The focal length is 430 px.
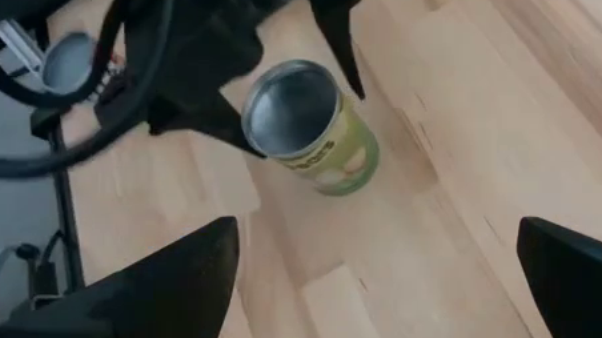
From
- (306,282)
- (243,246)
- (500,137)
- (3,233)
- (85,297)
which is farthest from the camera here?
(3,233)

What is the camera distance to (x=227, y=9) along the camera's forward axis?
0.18m

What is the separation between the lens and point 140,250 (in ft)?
1.37

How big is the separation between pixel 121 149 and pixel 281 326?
0.26 meters

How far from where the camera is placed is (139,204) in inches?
17.22

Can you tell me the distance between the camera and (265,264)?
1.176ft

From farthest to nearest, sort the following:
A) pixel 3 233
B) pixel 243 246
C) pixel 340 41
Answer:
pixel 3 233 → pixel 243 246 → pixel 340 41

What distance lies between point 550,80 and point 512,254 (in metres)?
0.14

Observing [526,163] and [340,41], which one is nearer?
[340,41]

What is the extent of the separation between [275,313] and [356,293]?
68 millimetres

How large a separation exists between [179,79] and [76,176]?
34.7cm

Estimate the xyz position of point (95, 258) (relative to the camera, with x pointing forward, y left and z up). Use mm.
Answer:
(438, 196, -86)

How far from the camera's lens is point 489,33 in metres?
0.34

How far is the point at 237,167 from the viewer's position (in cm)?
40.2

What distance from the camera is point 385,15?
0.39 m

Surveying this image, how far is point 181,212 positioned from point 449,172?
24.3cm

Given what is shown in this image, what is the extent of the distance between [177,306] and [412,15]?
358 millimetres

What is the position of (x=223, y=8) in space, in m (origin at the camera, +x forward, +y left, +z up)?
(0.177, 0.031, 0.065)

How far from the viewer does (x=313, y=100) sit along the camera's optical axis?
276mm

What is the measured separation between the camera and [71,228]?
466mm

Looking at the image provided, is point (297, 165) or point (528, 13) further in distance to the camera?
point (528, 13)

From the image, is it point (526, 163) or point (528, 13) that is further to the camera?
point (528, 13)

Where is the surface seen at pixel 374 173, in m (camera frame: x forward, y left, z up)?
(0.342, -0.060, -0.004)
